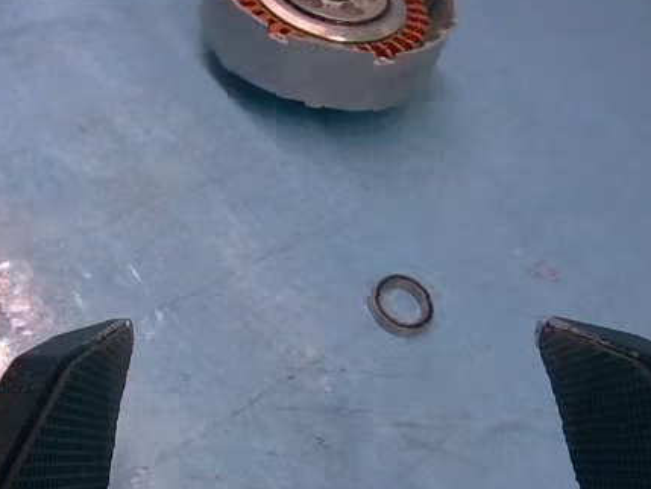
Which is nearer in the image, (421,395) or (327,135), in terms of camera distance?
(421,395)

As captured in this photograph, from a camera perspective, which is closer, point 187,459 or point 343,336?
point 187,459

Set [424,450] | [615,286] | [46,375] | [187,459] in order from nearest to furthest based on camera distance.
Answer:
[46,375] < [187,459] < [424,450] < [615,286]

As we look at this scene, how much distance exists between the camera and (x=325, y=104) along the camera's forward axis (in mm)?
234

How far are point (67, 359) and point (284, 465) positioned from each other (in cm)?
10.0

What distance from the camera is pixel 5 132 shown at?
7.94 inches

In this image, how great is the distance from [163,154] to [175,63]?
53mm

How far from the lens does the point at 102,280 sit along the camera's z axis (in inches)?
7.07

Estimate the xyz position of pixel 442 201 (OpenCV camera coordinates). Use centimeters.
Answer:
(4.6, -1.7, 24.4)

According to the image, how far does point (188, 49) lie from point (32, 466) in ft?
0.73

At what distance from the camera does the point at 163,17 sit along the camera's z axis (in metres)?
0.26

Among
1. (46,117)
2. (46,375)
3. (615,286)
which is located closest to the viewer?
(46,375)

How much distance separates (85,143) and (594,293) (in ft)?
0.65

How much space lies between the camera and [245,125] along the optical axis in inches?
9.36

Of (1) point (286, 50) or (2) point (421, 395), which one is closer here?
(2) point (421, 395)

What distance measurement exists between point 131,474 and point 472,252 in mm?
146

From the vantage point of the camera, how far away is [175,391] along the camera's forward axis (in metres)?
0.17

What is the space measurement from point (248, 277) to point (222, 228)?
0.02 metres

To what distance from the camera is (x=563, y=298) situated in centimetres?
23.2

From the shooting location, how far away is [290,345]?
186 millimetres

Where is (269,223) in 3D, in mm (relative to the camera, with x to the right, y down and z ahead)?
(-20, -7, 212)

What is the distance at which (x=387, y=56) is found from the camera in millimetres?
236

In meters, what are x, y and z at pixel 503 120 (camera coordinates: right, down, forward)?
(0.081, -0.057, 0.288)
